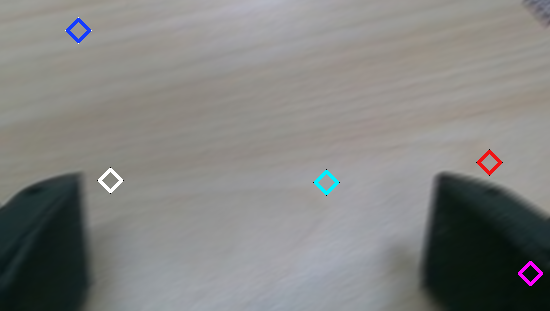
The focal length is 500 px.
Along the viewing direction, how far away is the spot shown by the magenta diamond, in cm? Around 6.8 centimeters.
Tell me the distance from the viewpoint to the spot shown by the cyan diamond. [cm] Around 11.8 centimeters.
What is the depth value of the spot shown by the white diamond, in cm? Around 11.2 centimeters.
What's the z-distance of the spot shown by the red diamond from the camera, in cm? Around 12.7 centimeters.
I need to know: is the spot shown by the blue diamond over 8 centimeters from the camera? Yep.
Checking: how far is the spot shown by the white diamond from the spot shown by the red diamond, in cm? Around 9.1 centimeters.
